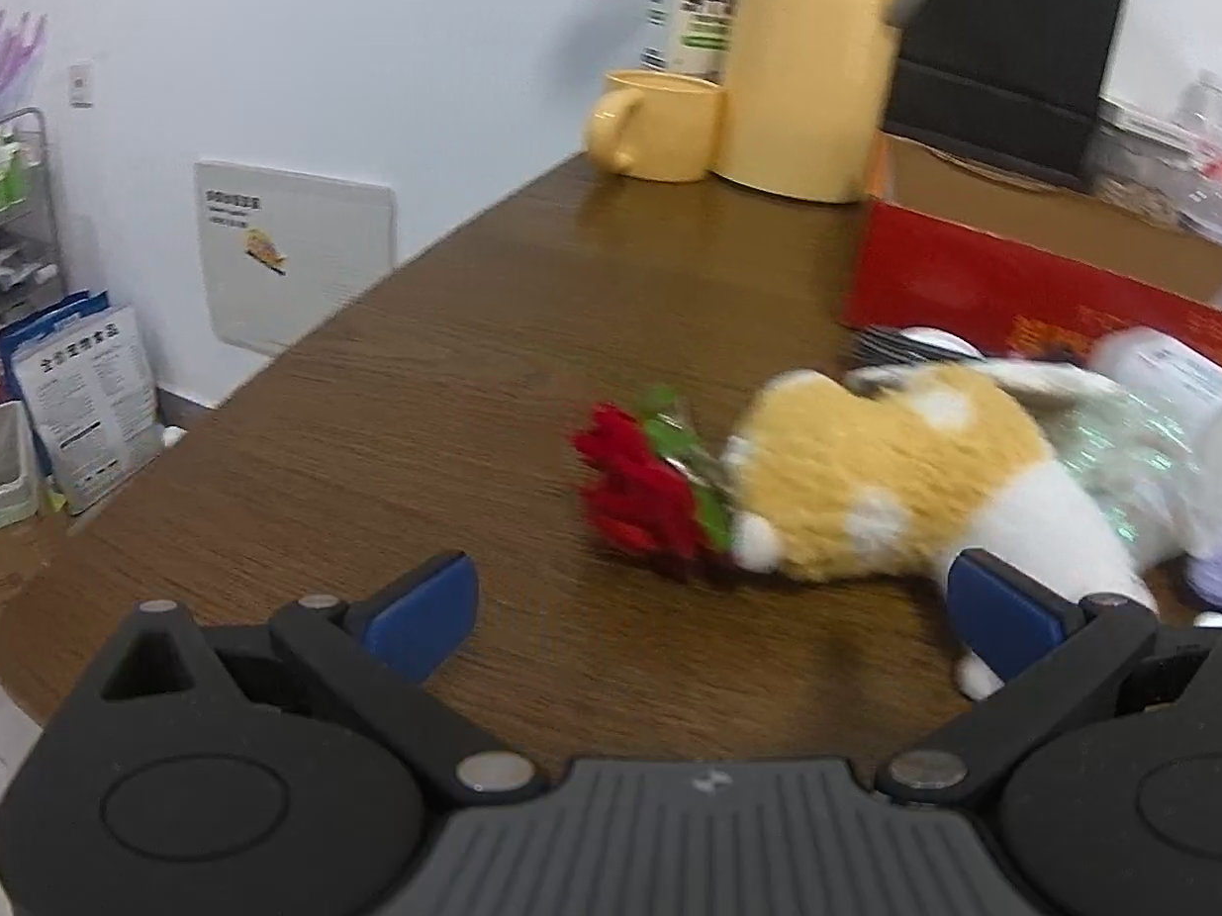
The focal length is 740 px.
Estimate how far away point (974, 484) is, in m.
0.196
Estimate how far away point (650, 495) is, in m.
0.188
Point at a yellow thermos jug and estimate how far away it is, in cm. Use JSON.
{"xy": [825, 5], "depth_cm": 51.1}
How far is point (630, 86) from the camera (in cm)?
53.3
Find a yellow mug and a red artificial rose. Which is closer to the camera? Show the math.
Yellow mug: pixel (655, 126), depth ≈ 54.8 cm
Red artificial rose: pixel (638, 505), depth ≈ 19.1 cm
Depths: 19.1 < 54.8
Closer: red artificial rose
